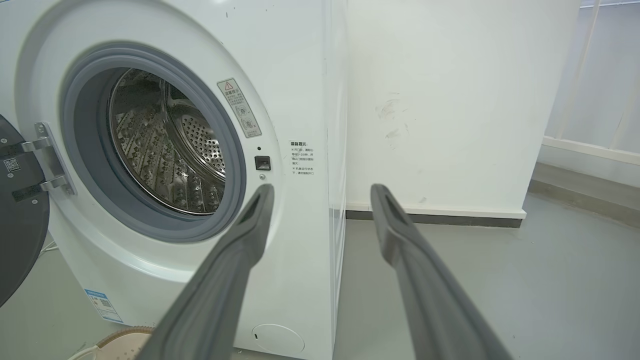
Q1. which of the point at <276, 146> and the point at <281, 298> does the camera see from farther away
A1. point at <281, 298>

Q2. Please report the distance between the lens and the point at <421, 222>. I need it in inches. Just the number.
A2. 39.8

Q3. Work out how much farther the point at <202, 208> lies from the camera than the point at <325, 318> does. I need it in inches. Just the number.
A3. 5.0

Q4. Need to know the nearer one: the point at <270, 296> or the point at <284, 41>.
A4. point at <284, 41>

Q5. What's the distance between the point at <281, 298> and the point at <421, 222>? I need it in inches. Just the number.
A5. 29.0

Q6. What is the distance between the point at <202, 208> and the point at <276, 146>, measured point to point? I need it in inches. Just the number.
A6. 13.9

